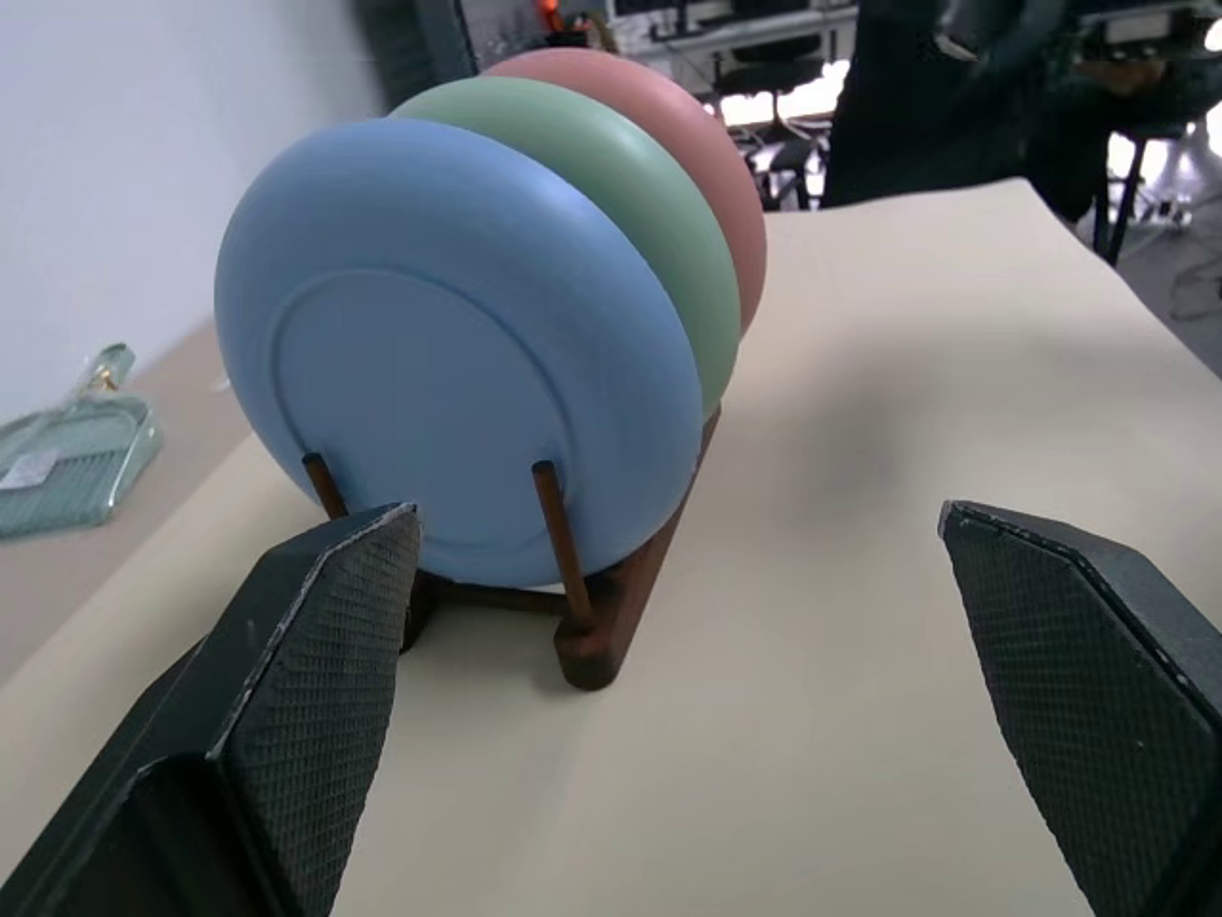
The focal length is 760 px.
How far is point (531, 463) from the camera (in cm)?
24.7
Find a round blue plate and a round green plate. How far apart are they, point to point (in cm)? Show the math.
Round blue plate: pixel (461, 354), depth ≈ 23.0 cm
Round green plate: pixel (659, 209), depth ≈ 26.9 cm
Gap in the image plane ≈ 8.6 cm
Depth gap = 26.9 − 23.0 = 3.9 cm
Distance = √(gap in the image plane² + depth gap²) = √(8.6² + 3.9²) = 9.4 cm
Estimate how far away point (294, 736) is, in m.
0.066
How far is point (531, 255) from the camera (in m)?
0.208
